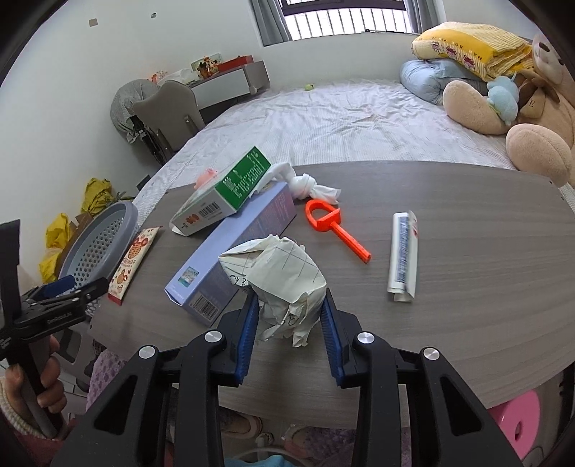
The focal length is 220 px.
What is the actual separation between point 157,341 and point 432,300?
0.843 feet

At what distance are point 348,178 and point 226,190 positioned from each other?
0.159 meters

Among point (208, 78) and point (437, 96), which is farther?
point (208, 78)

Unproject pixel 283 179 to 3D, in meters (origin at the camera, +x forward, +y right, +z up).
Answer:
(0.227, -0.006, 0.070)

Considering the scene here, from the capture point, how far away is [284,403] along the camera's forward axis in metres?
0.127

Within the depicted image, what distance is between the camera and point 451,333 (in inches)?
4.91

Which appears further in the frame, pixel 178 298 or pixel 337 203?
pixel 337 203

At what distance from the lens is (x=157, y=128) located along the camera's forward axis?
1125 millimetres

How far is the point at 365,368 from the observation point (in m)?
0.063

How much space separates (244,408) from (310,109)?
3.283 ft

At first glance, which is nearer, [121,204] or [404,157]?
[121,204]

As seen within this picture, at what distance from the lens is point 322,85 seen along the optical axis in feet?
3.859

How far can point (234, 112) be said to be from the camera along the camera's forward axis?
1.067m

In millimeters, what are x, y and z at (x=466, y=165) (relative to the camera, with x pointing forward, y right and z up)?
(239, 272, 122)

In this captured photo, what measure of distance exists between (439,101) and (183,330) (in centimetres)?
121.7

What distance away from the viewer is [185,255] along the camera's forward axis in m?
0.250

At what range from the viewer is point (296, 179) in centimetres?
24.1

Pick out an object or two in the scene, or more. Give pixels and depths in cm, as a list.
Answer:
- worktop [467,259]: 15.7 cm
